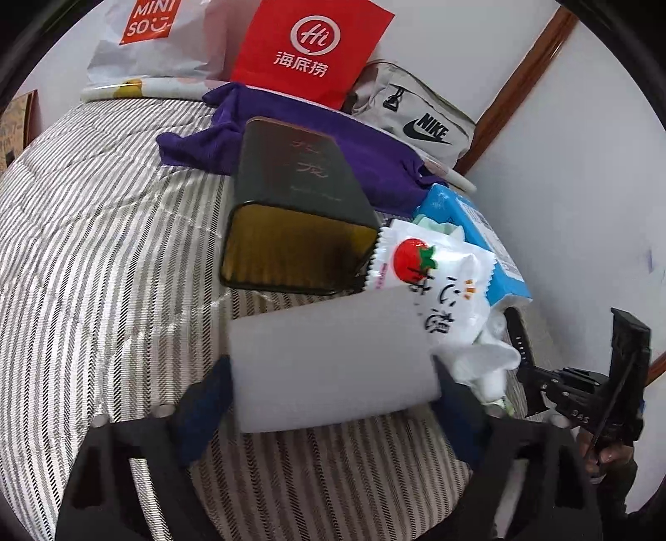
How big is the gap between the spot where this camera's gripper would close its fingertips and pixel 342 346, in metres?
0.036

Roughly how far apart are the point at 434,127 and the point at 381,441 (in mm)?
589

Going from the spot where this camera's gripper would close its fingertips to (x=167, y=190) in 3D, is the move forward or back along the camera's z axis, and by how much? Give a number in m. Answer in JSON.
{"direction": "forward", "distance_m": 0.030}

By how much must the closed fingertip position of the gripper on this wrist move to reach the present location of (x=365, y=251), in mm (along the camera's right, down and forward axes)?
(21, -56, 9)

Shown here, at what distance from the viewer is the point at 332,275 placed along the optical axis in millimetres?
153

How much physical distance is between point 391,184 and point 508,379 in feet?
0.828

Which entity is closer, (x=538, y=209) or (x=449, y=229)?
(x=449, y=229)

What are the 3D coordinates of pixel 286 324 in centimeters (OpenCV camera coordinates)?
(-1.7, 1.5, 10.3)

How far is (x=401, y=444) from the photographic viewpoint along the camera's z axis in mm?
130

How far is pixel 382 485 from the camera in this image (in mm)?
110

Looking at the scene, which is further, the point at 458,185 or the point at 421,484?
the point at 458,185

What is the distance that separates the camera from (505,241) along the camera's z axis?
0.612m

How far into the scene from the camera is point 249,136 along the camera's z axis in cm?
13.5

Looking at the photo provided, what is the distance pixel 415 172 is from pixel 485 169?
48.6cm

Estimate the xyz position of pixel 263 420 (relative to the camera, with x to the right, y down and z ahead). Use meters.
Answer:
(-0.026, 0.053, 0.090)

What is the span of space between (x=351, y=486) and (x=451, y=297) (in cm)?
11.4

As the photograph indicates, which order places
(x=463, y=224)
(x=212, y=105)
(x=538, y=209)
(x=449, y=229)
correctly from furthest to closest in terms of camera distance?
1. (x=538, y=209)
2. (x=212, y=105)
3. (x=463, y=224)
4. (x=449, y=229)

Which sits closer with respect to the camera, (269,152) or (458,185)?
(269,152)

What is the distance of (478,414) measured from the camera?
2.64 inches

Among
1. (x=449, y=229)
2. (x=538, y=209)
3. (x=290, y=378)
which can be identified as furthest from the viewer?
(x=538, y=209)

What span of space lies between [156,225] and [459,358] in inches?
8.03

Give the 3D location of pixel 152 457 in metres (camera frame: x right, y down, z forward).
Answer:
(-0.049, 0.047, 0.046)

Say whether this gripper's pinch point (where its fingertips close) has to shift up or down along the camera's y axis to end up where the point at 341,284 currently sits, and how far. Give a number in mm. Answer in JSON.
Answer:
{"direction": "up", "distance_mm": 37}

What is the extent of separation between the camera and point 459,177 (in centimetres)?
54.0

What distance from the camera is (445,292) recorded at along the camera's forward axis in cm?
12.3

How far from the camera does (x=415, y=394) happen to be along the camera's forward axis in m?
0.088

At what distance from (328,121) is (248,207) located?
0.344 meters
